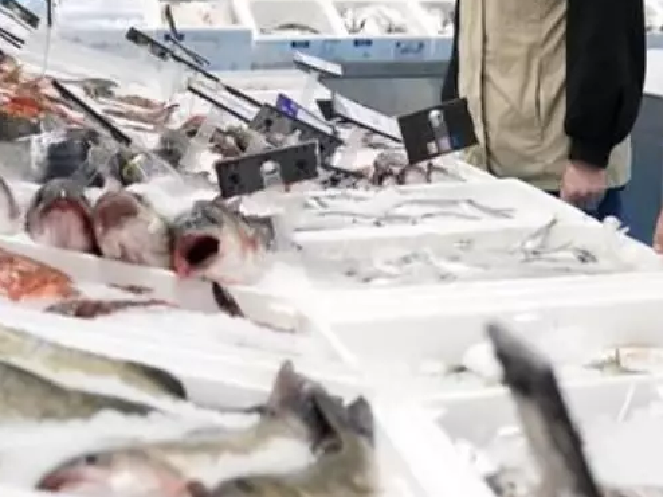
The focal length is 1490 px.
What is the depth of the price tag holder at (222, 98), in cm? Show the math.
Edge pixels: (188, 78), (254, 119)
Real size ≈ 15.4 cm
Apparent size = √((254 - 188)² + (119 - 78)²) = 78 px
Depth = focal length · real size / apparent size = 1490 · 15.4 / 78 = 294.2 cm
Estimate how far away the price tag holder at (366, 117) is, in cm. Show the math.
Edge pixels: (332, 104), (400, 133)
Real size ≈ 14.9 cm
Apparent size = √((400 - 332)² + (133 - 104)²) = 74 px
Depth = focal length · real size / apparent size = 1490 · 14.9 / 74 = 300.0 cm
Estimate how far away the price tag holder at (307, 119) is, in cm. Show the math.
Edge pixels: (277, 95), (340, 141)
Real size ≈ 15.0 cm
Apparent size = √((340 - 277)² + (141 - 95)²) = 78 px
Depth = focal length · real size / apparent size = 1490 · 15.0 / 78 = 286.5 cm
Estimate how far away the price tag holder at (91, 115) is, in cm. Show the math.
Edge pixels: (50, 78), (132, 143)
Real size ≈ 18.4 cm
Apparent size = √((132 - 50)² + (143 - 78)²) = 105 px
Depth = focal length · real size / apparent size = 1490 · 18.4 / 105 = 261.1 cm
